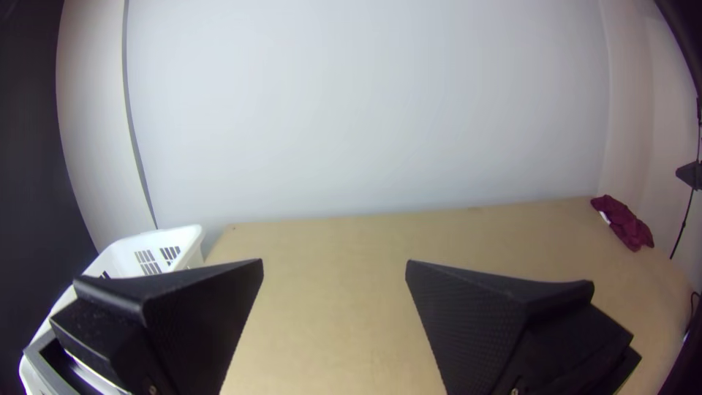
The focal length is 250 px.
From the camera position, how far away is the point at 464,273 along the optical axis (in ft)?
0.24

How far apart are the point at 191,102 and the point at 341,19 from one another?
453 mm

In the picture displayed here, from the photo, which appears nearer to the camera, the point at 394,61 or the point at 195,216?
the point at 394,61

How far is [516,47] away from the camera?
1.578ft

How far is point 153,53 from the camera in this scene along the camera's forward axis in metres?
0.51

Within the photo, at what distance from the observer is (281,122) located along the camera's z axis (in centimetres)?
60.6

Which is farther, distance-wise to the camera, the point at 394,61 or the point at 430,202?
the point at 430,202

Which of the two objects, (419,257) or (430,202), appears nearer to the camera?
(419,257)

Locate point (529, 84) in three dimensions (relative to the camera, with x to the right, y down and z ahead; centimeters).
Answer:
(58.7, -35.4, 52.4)

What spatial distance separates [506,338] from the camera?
0.147ft

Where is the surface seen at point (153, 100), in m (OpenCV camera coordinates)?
(-0.541, -0.307, 0.574)

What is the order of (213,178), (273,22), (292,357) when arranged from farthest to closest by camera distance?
1. (213,178)
2. (273,22)
3. (292,357)

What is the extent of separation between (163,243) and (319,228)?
39.0 cm

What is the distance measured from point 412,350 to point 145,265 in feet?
2.23

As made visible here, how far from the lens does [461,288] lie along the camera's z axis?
0.07 m

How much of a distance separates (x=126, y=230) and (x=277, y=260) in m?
0.79

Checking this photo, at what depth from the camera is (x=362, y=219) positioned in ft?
1.84

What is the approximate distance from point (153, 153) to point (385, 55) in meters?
0.73

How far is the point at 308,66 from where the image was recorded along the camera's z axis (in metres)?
0.55

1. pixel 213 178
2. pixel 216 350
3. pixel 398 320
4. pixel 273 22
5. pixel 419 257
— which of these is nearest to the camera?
pixel 216 350

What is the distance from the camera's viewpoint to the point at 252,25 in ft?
1.65

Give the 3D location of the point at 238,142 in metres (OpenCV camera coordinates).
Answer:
(-0.252, -0.160, 0.627)

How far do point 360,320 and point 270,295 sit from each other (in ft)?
0.47
